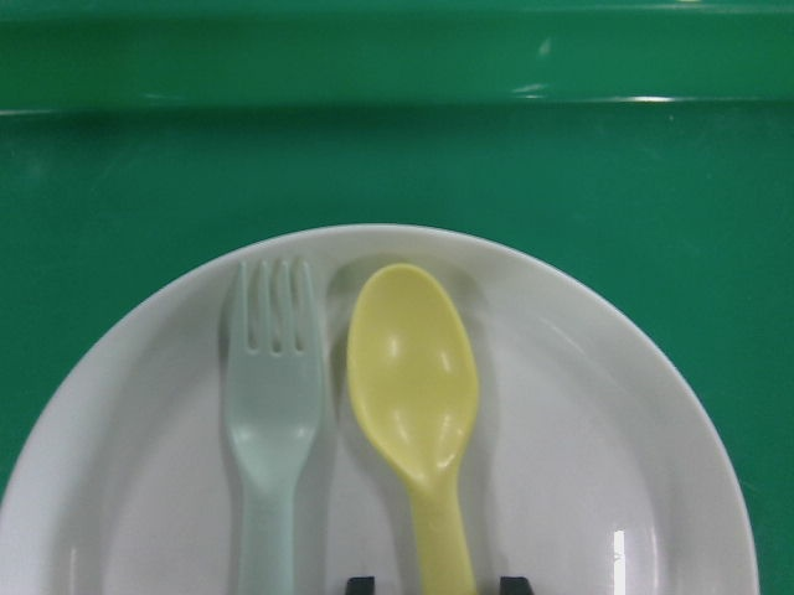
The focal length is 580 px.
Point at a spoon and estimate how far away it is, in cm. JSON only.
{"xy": [412, 371], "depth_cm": 14.6}
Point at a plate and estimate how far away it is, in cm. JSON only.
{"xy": [599, 489], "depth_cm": 15.2}
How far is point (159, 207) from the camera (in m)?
0.16
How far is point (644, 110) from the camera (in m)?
0.17
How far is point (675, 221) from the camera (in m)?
0.16
